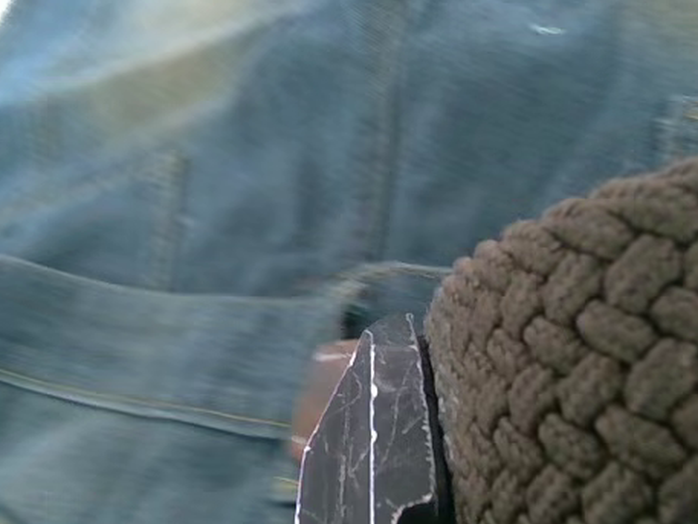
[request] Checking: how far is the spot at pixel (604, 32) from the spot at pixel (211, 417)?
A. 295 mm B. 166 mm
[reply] B
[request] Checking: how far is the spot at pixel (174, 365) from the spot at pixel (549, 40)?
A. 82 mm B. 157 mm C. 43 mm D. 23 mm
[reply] B
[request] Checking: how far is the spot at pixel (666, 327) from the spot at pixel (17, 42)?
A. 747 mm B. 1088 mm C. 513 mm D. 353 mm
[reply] D
